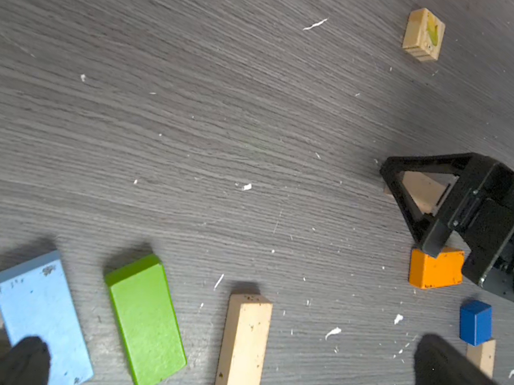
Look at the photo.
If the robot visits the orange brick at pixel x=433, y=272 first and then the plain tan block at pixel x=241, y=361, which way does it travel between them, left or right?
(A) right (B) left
(B) left
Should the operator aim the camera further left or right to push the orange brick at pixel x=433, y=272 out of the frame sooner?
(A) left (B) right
(A) left
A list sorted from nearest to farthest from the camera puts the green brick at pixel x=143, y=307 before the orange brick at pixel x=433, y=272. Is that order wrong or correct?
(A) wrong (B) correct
(B) correct
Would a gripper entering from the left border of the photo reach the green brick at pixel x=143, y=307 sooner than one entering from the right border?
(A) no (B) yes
(B) yes
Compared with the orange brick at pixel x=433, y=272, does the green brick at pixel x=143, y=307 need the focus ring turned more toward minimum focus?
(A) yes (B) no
(A) yes
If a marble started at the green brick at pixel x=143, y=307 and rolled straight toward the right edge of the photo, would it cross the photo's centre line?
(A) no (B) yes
(B) yes
